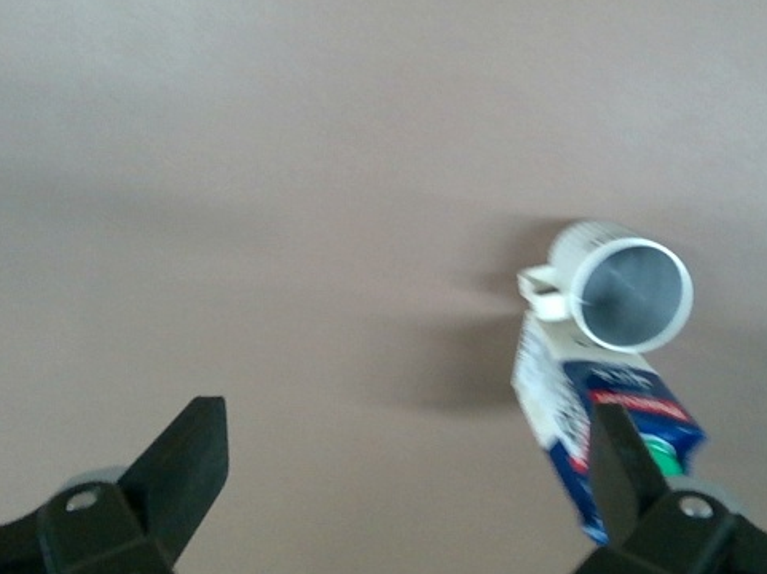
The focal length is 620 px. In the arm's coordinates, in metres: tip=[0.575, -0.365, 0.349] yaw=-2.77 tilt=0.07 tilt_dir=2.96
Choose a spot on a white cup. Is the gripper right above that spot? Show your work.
White cup: pixel (611, 279)
Where the gripper would land: (412, 226)
Gap right in the picture ~ 0.168 m
Gap up in the picture ~ -0.050 m
Picture right, in the arm's axes = (cos(yaw), sin(yaw)) = (cos(-2.77), sin(-2.77)) = (-0.932, -0.363)
Picture up, in the arm's axes = (-sin(yaw), cos(yaw)) = (0.363, -0.932)
Move = gap right * picture right + gap up * picture up = 0.168 * (-0.932, -0.363) + (-0.050) * (0.363, -0.932) = (-0.175, -0.014) m
Target = tip + move = (0.575, -0.365) + (-0.175, -0.014) = (0.400, -0.379) m
Distance to move = sqrt((-0.175)**2 + (-0.014)**2) = 0.176 m
Lined up (within 0.02 m)? 0.176 >= 0.02, so no
